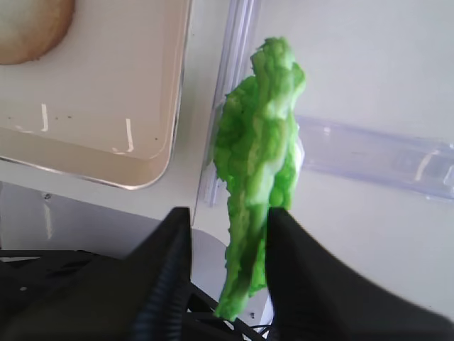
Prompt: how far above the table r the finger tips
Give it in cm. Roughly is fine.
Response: 11 centimetres

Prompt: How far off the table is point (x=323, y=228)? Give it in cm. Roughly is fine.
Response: 0 centimetres

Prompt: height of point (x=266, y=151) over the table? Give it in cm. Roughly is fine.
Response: 12 centimetres

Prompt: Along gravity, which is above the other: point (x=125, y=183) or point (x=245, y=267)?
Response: point (x=245, y=267)

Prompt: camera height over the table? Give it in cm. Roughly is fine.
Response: 21 centimetres

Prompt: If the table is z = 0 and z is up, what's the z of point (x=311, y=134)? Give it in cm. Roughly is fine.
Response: 0 centimetres

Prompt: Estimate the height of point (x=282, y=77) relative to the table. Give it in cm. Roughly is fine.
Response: 10 centimetres

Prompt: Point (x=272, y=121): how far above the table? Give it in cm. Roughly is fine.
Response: 11 centimetres

